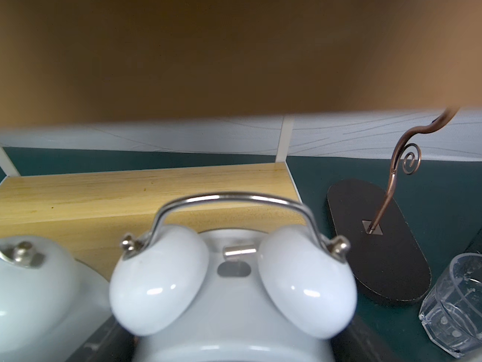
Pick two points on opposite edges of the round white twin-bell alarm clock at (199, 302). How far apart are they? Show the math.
Real size ~ 7.4 cm
Edges: (111, 302), (356, 302)
Size in pixels = 356 - 111 = 245 px
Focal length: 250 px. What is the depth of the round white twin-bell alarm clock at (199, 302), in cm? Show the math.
Distance = focal length * real size / size in pixels = 250 * 7.4 / 245 = 7.6 cm
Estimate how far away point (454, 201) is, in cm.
48.7
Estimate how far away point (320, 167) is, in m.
0.557
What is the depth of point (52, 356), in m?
0.084
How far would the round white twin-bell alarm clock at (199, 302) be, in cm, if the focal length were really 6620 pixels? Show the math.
Distance = focal length * real size / size in pixels = 6620 * 7.4 / 245 = 200.0 cm
